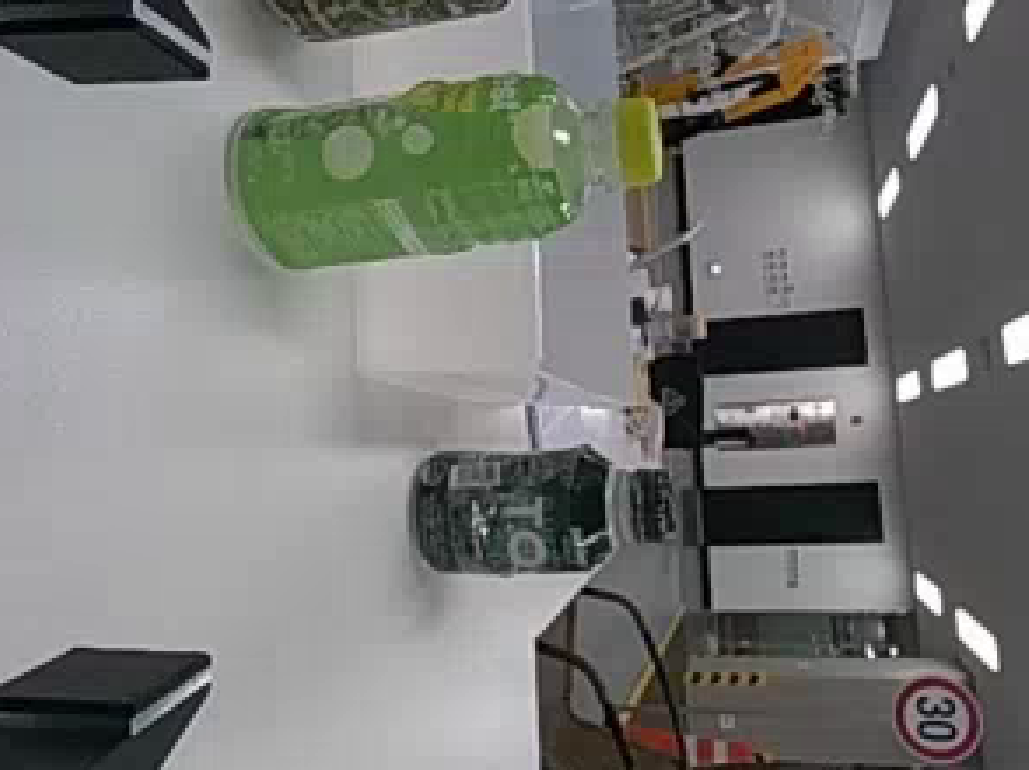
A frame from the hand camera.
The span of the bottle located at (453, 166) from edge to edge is 6.0 cm.
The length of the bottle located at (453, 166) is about 15.4 cm.
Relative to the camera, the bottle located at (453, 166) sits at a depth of 25.4 cm.
